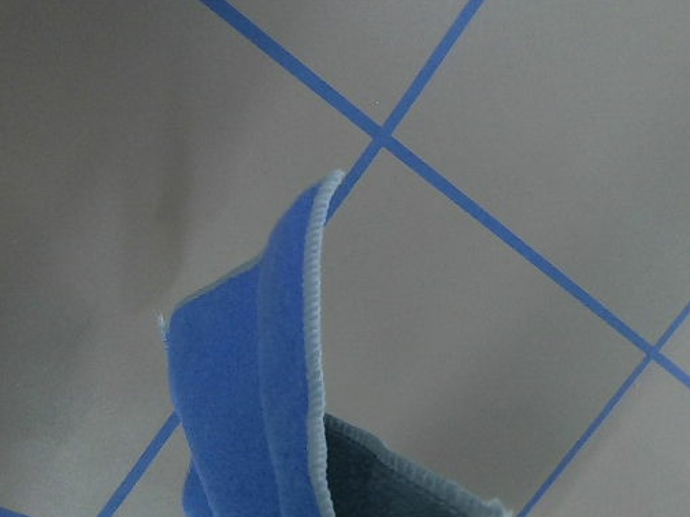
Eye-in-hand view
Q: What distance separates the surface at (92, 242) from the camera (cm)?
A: The camera is 42.3 cm from the surface at (92, 242).
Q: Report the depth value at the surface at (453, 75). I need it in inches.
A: Approximately 18.7 in.
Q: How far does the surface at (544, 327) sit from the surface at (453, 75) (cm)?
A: It comes to 25.6 cm.
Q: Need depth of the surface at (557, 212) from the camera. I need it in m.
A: Around 0.557 m.
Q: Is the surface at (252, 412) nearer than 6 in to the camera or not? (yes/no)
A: No
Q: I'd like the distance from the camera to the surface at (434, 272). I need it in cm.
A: Roughly 53.3 cm from the viewpoint.
